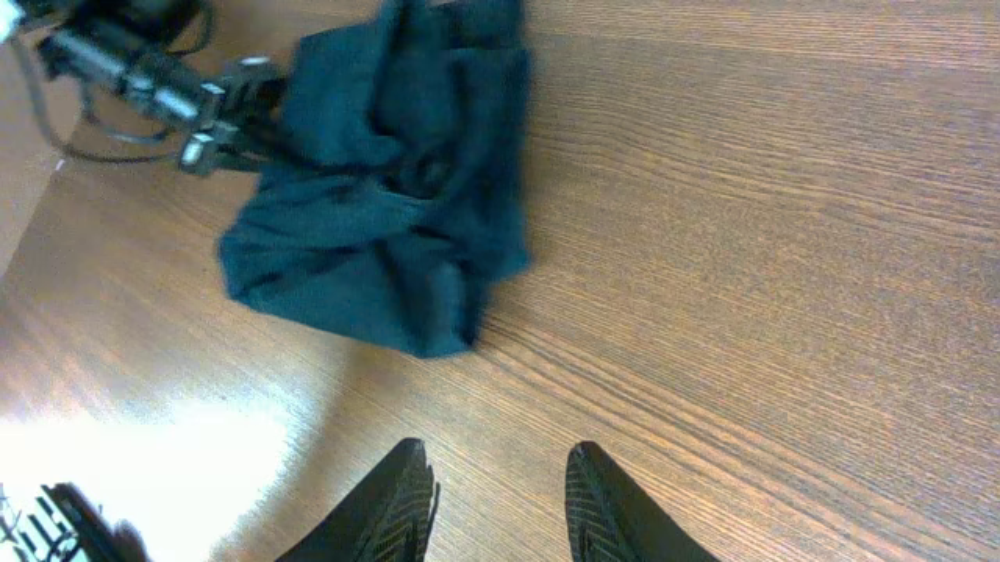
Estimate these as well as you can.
Lining my fingers up with the fabric at (369, 244) takes a sideways move of 10.7 centimetres left.
In the pointing direction, the distance still to close between the jaws and the fabric at (369, 244) is 32.4 centimetres.
